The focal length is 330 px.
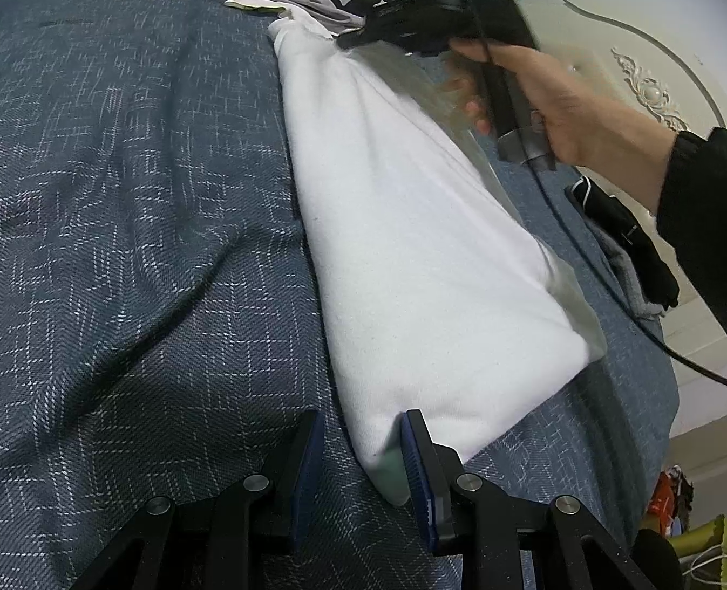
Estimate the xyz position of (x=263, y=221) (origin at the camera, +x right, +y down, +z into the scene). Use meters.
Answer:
(-0.042, -0.032, 0.136)

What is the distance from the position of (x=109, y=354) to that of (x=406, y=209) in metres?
0.147

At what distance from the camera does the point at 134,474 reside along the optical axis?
0.070 metres

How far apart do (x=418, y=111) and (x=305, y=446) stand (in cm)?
26.0

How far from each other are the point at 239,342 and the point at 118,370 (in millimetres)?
44

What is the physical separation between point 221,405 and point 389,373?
0.203ft

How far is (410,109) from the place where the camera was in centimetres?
24.2

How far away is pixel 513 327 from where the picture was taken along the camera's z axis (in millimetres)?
167

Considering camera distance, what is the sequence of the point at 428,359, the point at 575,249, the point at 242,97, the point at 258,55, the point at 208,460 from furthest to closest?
the point at 575,249
the point at 258,55
the point at 242,97
the point at 428,359
the point at 208,460

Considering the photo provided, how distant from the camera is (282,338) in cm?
12.2

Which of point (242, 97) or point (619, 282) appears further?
point (619, 282)

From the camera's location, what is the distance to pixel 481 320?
0.159m

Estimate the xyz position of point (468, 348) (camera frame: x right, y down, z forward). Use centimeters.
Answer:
(4.8, 2.4, 14.7)

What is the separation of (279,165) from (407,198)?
6.9cm

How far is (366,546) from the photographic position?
3.55 inches

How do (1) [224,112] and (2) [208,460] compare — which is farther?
(1) [224,112]

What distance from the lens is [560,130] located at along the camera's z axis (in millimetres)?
179

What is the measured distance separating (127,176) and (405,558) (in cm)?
17.4

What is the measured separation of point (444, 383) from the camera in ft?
0.434

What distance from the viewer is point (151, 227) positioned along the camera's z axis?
0.309 ft

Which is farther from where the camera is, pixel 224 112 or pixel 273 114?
pixel 273 114

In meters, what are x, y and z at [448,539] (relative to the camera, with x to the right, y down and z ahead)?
(0.020, 0.054, 0.059)

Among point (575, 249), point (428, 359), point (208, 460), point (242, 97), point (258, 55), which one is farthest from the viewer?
point (575, 249)
